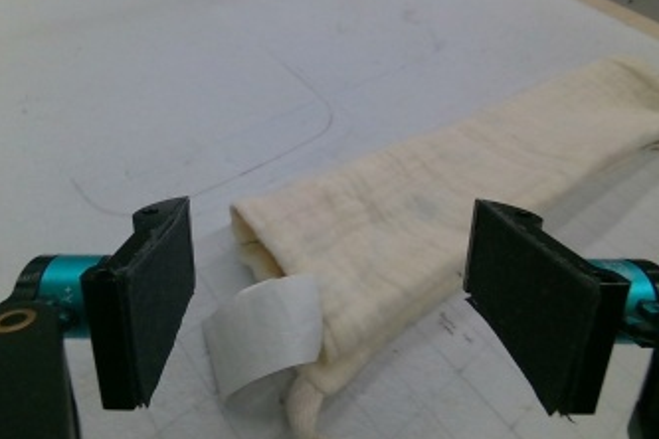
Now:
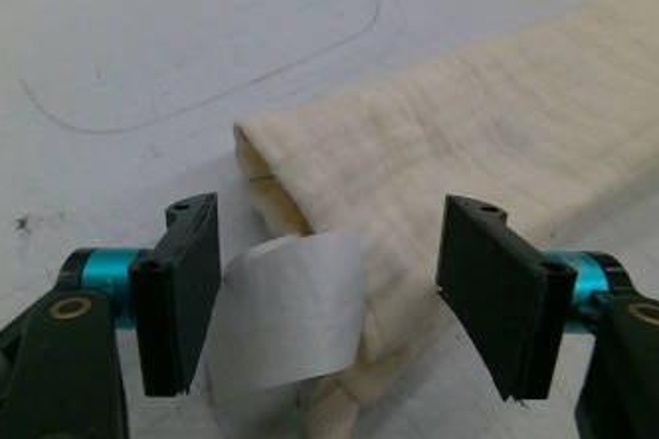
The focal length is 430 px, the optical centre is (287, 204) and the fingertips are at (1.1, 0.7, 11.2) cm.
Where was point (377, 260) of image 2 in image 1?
[331, 293]
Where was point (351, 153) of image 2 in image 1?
[311, 222]
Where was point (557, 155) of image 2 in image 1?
[456, 218]
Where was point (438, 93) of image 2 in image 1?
[372, 179]
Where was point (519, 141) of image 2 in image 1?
[431, 209]
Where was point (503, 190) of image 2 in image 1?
[420, 244]
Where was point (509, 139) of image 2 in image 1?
[424, 208]
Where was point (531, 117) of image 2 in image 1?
[439, 192]
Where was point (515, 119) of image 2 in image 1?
[428, 194]
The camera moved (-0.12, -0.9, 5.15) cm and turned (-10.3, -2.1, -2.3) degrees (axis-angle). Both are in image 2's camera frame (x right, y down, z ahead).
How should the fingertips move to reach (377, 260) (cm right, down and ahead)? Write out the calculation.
In image 1: (331, 293)
Lens distortion: small
With the camera's turn undone = (331, 293) rotated by (10.3, 2.1, 2.3) degrees = (344, 217)
Disparity in y = 217 − 260 = -43 px
Pixels from centre = 217 − 204 = 13 px
Depth = (focal length × move down − pixels from centre × move ahead) / disparity = (430 × (-0.9) − 13 × 5.15) / (-43) = (-387 − 66.95) / (-43) = -453.95 / (-43) = 10.6 cm
Right of the camera = (x − centre x) × depth / focal length = (377 − 287) × 10.6 / 430 = 2.2 cm
Down from the camera = (y − centre y) × depth / focal length = (260 − 204) × 10.6 / 430 = 1.4 cm
From the fingertips = (right, down, depth) − fingertips = (2.2, 1.4, 10.6) − (1.1, 0.7, 11.2) = (1.1, 0.7, -0.6) cm
Would closing now pinch that exact spot? yes
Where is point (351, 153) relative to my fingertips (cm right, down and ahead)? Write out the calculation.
In image 1: (311, 222)
Lens distortion: small
With the camera's turn undone = (311, 222) rotated by (10.3, 2.1, 2.3) degrees = (328, 146)
Disparity in x = 328 − 351 = -23 px
Pixels from centre = 328 − 287 = 41 px
Depth = (focal length × move right − pixels from centre × move ahead) / disparity = (430 × (-0.12) − 41 × 5.15) / (-23) = (-51.6 − 211.15) / (-23) = -262.75 / (-23) = 11.4 cm
Right of the camera = (x − centre x) × depth / focal length = (351 − 287) × 11.4 / 430 = 1.7 cm
Down from the camera = (y − centre y) × depth / focal length = (153 − 204) × 11.4 / 430 = -1.4 cm
From the fingertips = (right, down, depth) − fingertips = (1.7, -1.4, 11.4) − (1.1, 0.7, 11.2) = (0.6, -2.1, 0.2) cm
Would closing now pinch that exact spot? no
